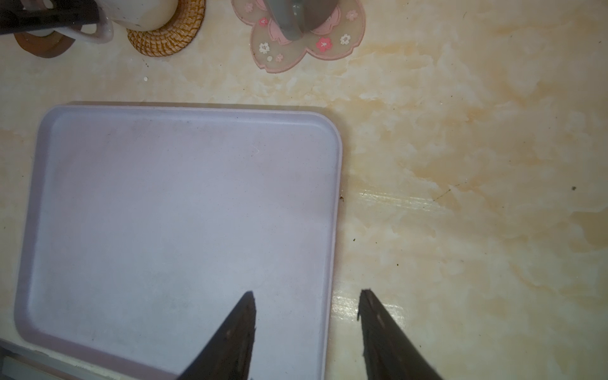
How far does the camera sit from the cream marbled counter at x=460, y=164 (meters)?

about 0.186 m

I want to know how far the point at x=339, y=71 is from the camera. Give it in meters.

about 0.211 m

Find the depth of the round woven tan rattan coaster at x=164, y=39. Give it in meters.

about 0.248 m

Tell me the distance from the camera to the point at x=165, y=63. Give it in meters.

about 0.252 m

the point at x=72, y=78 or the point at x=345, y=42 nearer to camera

the point at x=345, y=42

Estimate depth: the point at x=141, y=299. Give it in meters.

about 0.238 m

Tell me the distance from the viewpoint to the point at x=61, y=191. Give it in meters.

about 0.268 m

